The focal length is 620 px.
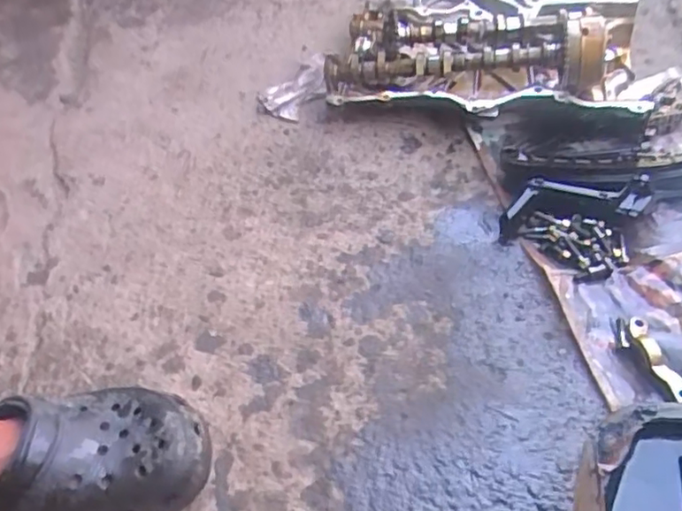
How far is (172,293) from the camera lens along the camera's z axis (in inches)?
25.78

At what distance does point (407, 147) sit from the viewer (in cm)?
78.1

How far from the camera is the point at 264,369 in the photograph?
588 mm

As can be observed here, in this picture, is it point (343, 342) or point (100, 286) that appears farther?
point (100, 286)

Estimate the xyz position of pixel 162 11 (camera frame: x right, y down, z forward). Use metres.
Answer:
(-0.289, -0.397, 1.015)

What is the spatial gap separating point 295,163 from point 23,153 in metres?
0.354

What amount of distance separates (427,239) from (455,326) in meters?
0.117

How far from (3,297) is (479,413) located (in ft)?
1.663

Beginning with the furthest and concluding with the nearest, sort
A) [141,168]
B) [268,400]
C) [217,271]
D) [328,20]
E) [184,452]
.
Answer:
[328,20] → [141,168] → [217,271] → [268,400] → [184,452]

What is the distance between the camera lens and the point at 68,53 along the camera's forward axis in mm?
976

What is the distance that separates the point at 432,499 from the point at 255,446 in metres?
0.158

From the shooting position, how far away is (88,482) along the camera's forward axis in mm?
481

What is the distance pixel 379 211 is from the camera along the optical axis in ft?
2.333

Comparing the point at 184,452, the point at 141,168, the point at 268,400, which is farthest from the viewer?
the point at 141,168

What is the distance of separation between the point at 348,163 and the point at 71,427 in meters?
0.426

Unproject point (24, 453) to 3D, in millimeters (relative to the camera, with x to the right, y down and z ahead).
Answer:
(-236, 148, 472)

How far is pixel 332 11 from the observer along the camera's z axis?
96.3cm

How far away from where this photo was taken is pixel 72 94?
90.4 centimetres

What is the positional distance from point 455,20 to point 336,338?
1.457ft

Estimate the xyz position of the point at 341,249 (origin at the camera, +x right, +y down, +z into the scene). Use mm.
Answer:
(1, -6, 679)

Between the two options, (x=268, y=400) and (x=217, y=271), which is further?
(x=217, y=271)

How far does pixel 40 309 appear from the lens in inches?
25.89
